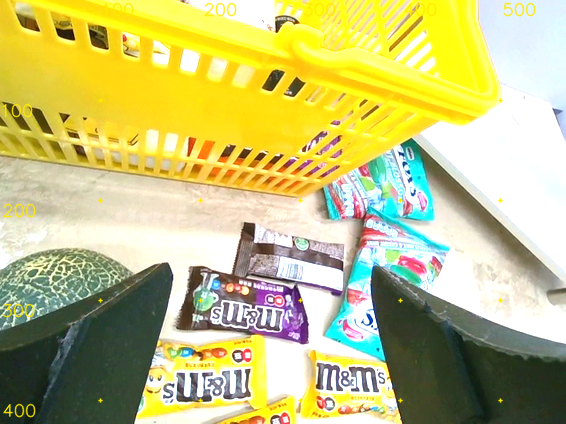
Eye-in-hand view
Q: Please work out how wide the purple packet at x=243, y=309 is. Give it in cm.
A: I'd put it at 5.1 centimetres.
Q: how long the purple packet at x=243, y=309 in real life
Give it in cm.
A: It's about 12.2 centimetres long.
